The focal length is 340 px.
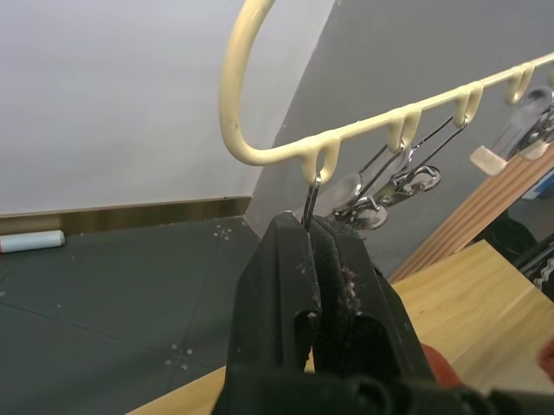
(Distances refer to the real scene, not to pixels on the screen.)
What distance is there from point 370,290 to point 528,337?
0.44 m

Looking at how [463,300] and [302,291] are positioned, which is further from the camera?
[463,300]

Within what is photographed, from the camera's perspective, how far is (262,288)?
6.6 centimetres

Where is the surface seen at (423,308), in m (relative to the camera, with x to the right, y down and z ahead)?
(0.163, 0.112, 0.374)

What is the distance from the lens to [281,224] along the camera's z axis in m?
0.08

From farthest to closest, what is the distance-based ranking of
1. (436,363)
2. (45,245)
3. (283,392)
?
(45,245) → (436,363) → (283,392)

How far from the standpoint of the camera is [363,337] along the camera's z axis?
0.06 metres

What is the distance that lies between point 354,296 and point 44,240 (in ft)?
3.58

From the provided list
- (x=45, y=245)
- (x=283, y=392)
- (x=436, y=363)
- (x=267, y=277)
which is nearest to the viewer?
(x=283, y=392)

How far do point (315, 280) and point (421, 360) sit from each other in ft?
0.08

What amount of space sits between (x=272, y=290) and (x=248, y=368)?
0.66 inches

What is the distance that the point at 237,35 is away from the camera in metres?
0.07

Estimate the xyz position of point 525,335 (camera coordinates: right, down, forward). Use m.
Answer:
(0.286, 0.148, 0.384)

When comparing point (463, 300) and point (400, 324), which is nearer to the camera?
point (400, 324)

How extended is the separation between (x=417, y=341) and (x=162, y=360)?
929mm

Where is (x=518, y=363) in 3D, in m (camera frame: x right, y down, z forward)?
(0.254, 0.165, 0.351)

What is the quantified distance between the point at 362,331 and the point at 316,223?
0.107ft

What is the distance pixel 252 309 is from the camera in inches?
2.48

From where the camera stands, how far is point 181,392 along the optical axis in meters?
0.26

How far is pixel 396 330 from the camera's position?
2.41 inches

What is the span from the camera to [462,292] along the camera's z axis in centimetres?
40.5

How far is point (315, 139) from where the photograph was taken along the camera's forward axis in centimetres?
9.3

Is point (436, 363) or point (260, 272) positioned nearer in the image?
point (260, 272)
